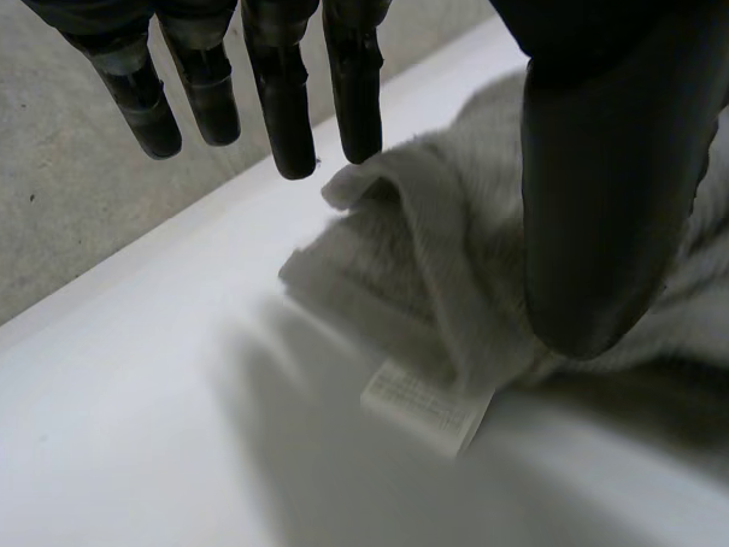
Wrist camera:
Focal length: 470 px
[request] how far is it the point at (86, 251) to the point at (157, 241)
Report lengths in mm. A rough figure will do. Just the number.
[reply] 115
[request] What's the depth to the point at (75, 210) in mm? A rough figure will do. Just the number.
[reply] 547
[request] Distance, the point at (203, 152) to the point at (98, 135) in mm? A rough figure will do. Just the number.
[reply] 119
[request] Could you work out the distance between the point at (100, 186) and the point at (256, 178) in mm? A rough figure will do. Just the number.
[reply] 185
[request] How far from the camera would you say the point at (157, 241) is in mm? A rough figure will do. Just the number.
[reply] 517
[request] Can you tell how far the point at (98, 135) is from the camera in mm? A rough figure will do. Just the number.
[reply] 544
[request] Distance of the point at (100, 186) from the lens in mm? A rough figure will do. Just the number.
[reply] 556
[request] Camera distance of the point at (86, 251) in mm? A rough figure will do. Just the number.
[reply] 561
